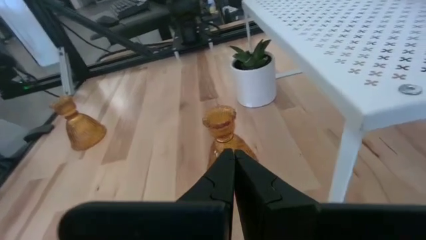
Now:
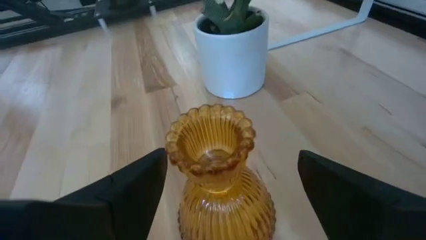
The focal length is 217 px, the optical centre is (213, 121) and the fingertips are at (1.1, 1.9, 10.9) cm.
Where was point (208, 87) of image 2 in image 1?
[238, 99]
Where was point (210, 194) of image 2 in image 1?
[218, 142]
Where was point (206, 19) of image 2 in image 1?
[237, 60]
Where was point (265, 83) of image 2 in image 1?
[275, 99]
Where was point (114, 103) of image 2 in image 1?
[181, 106]
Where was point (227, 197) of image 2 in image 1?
[227, 144]
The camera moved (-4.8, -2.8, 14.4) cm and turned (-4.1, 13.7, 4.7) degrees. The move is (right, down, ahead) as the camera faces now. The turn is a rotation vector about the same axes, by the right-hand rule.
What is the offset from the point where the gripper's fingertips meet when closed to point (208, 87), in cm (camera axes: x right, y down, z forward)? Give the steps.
Match in image 1: (238, 99)
Lens distortion: small, but the point shifts too little to triangulate reliably
Depth ≈ 24.9 cm
Right of the camera = (x - centre x) · depth / focal length = (208 - 213) · 24.9 / 217 = -0.6 cm
Down from the camera = (y - centre y) · depth / focal length = (87 - 121) · 24.9 / 217 = -3.9 cm
Offset = (right, down, depth) - fingertips = (-0.6, -3.9, 24.9) - (1.1, 1.9, 10.9) = (-1.7, -5.8, 14.0) cm
Between the fingers? no
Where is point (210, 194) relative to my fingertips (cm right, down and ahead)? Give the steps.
Match in image 1: (218, 142)
Lens distortion: small
Without the rotation = (218, 142) rotated by (4.1, -13.7, -4.7) degrees = (167, 128)
Shift in y = 128 - 194 = -66 px
Pixels from centre = 128 - 121 = 7 px
Depth = (focal length · move down - pixels from centre · move ahead) / shift = (217 · (-2.8) - 7 · 14.4) / (-66) = (-607.6 - 100.8) / (-66) = -708.4 / (-66) = 10.7 cm
Right of the camera = (x - centre x) · depth / focal length = (210 - 213) · 10.7 / 217 = -0.1 cm
Down from the camera = (y - centre y) · depth / focal length = (194 - 121) · 10.7 / 217 = 3.6 cm
Offset = (right, down, depth) - fingertips = (-0.1, 3.6, 10.7) - (1.1, 1.9, 10.9) = (-1.2, 1.7, -0.2) cm
Between the fingers? maybe
